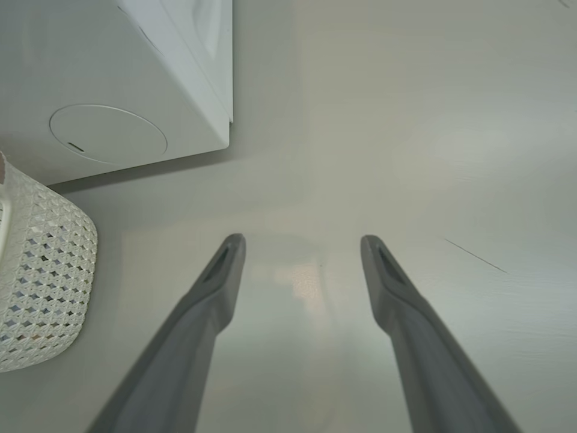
Operator: Say whether the point at 345,128 sits closer to the lens than the basket near 44,271 does.
[A] Yes [B] No
Robot: [B] No
Operator: The big white washing machine near 87,65 and the basket near 44,271: distance?
[A] 35.8 cm [B] 19.9 cm [C] 6.2 cm [D] 11.1 cm
Robot: [B] 19.9 cm
Operator: What's the depth of the big white washing machine near 87,65 in this frame?
[A] 24.7 cm [B] 41.4 cm
Robot: [A] 24.7 cm
Operator: Check whether the point at 441,97 lies at a greater depth than the point at 502,273.
[A] No [B] Yes
Robot: [B] Yes
Operator: Need depth of the point at 160,70 from the camera.
[A] 61.0 cm [B] 39.9 cm [C] 26.0 cm [D] 93.4 cm
Robot: [C] 26.0 cm
Operator: camera to the point at 335,361 distance pls
[A] 11.4 cm [B] 27.6 cm [C] 7.3 cm [D] 17.7 cm
Robot: [B] 27.6 cm
Operator: Does the point at 419,240 fall at a range of less than 12 cm from the camera?
[A] No [B] Yes
Robot: [A] No
